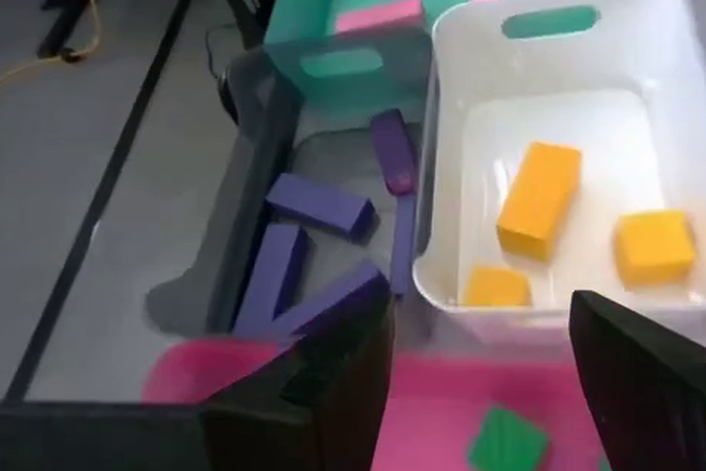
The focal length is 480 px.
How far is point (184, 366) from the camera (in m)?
0.24
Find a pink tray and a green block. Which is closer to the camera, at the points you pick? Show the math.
Pink tray: pixel (435, 403), depth ≈ 26.2 cm
Green block: pixel (506, 446), depth ≈ 21.7 cm
Compare the depths: 21.7 < 26.2
Closer to the camera: green block
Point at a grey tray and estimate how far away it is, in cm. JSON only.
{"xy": [267, 123], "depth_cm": 34.9}
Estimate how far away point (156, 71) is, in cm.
182.6
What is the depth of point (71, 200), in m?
1.60
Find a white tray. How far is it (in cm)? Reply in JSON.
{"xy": [597, 34], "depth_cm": 29.7}
